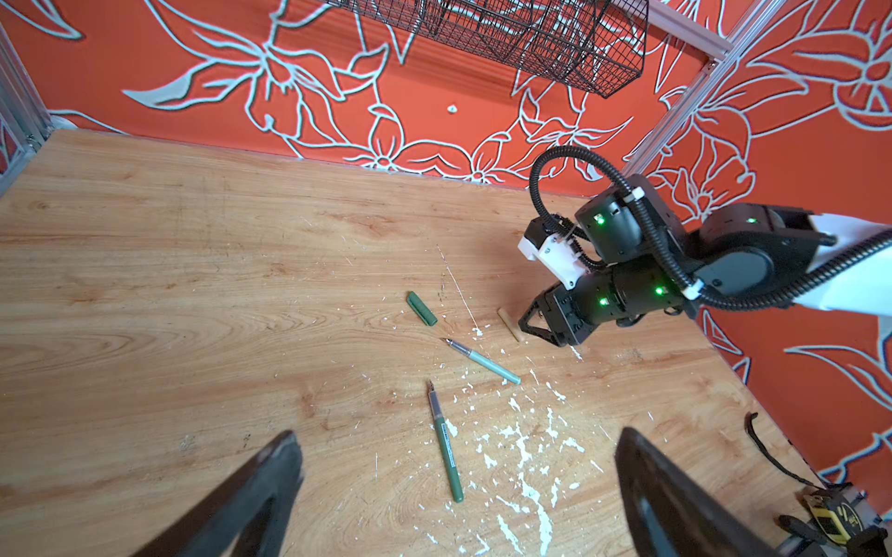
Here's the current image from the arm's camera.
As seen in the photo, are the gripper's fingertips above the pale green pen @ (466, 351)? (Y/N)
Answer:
N
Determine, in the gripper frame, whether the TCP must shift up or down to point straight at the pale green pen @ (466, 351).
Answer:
down
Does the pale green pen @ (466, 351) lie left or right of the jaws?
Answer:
right
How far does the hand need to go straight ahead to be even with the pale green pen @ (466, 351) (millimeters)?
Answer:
283 mm
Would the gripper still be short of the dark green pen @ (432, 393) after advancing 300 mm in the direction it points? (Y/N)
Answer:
N
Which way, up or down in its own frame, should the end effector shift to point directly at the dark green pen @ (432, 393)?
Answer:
down
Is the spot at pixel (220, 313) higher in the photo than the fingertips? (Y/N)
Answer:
Y
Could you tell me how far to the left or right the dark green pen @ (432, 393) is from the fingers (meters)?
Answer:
left: 0.023 m
